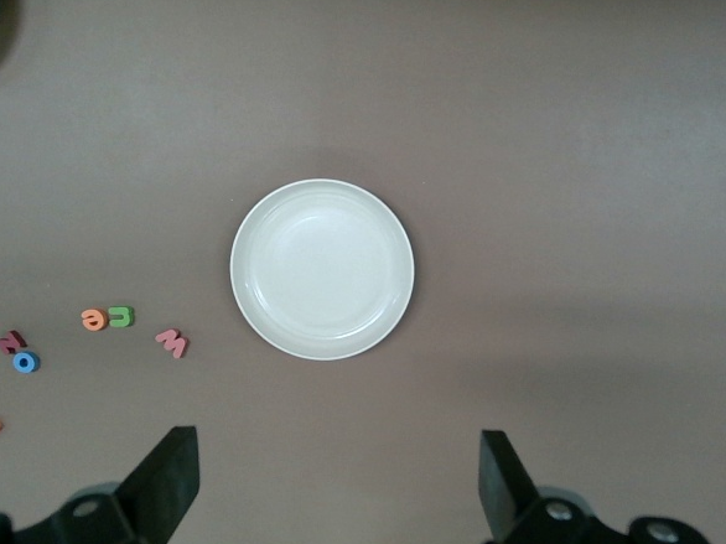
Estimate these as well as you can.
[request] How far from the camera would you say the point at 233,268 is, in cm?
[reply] 51.9 cm
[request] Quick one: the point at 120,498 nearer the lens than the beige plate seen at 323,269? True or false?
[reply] true
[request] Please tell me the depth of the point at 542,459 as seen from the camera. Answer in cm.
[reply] 56.7 cm
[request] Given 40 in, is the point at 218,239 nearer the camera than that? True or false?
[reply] true
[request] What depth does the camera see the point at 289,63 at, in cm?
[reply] 50.6 cm
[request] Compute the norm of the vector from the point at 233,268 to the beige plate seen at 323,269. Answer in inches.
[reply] 3.8 in
